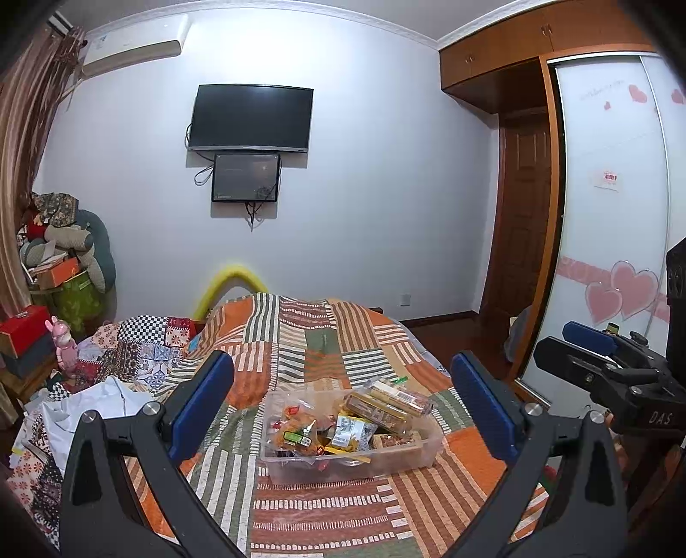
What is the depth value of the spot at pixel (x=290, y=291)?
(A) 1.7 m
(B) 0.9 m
A
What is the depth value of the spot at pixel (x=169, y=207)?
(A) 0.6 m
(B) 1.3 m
B
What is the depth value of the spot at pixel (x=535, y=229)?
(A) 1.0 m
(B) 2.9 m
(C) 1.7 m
C
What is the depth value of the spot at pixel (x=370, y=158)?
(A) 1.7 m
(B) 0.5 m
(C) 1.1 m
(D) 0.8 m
A
